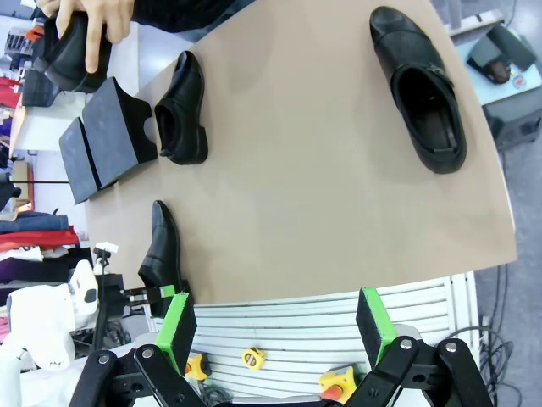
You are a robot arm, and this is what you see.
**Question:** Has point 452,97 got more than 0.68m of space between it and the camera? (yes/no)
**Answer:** No

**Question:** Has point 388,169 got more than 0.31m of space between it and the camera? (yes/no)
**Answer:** Yes

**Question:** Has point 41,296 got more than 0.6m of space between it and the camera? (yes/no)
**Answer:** No

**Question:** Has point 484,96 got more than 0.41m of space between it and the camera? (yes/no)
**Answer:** Yes

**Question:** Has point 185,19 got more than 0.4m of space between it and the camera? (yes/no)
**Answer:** Yes

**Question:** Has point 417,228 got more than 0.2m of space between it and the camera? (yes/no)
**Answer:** Yes

